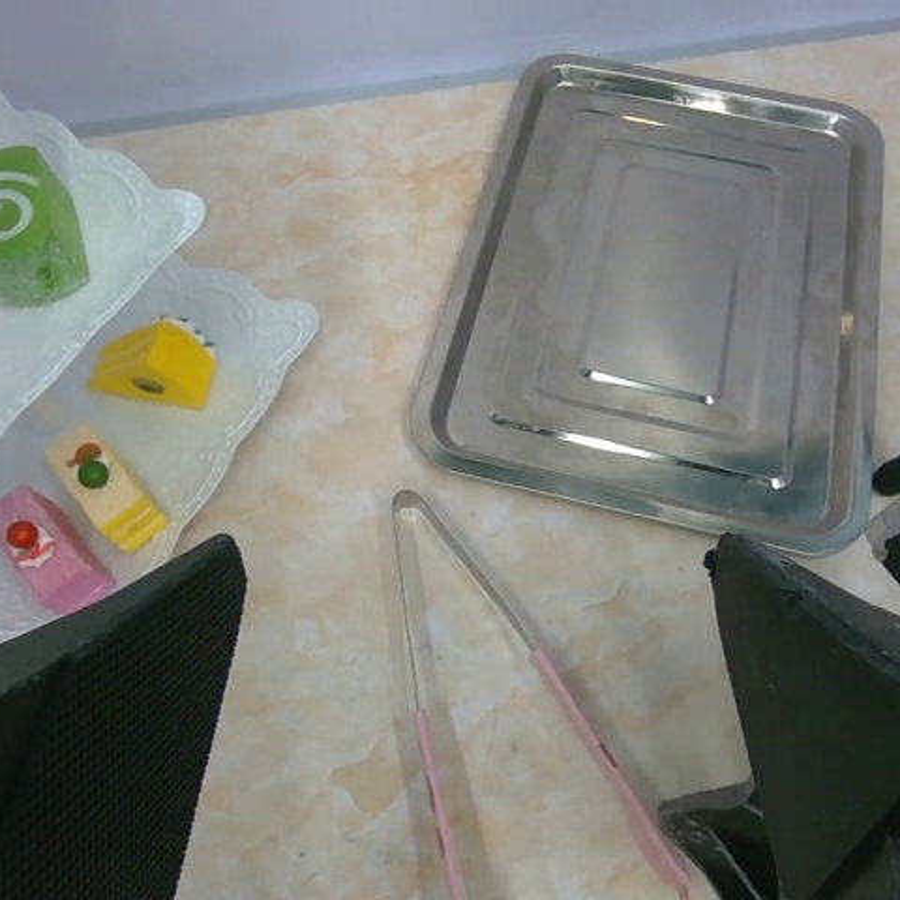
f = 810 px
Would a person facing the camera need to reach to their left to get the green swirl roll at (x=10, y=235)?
No.

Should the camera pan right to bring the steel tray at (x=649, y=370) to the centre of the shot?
Yes.

